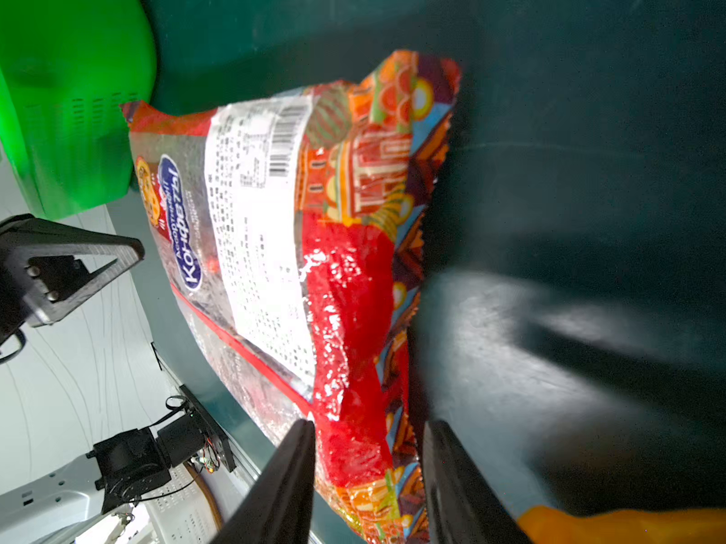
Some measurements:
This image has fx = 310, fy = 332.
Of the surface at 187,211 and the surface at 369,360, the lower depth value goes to the surface at 369,360.
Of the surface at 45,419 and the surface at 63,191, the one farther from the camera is the surface at 45,419.
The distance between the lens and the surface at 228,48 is 0.167 m.
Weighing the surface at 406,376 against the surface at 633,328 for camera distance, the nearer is the surface at 633,328.
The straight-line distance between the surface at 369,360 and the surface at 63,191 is 0.334 m.
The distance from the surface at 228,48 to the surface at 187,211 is 0.092 m.
